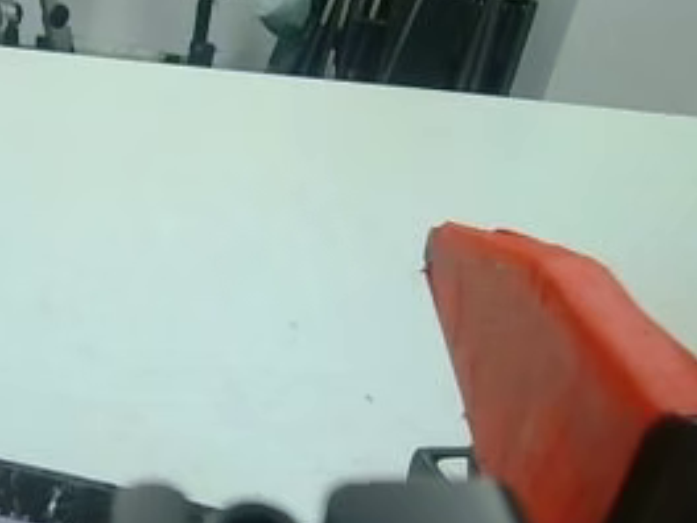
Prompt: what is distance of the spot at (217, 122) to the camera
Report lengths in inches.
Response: 19.9 in

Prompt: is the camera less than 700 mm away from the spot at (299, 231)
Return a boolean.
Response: True

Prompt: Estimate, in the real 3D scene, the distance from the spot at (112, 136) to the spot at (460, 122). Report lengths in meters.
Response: 0.295 m

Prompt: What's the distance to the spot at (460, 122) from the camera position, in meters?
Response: 0.639 m

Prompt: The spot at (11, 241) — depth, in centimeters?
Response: 28.7 cm

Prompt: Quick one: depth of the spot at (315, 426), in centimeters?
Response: 22.7 cm

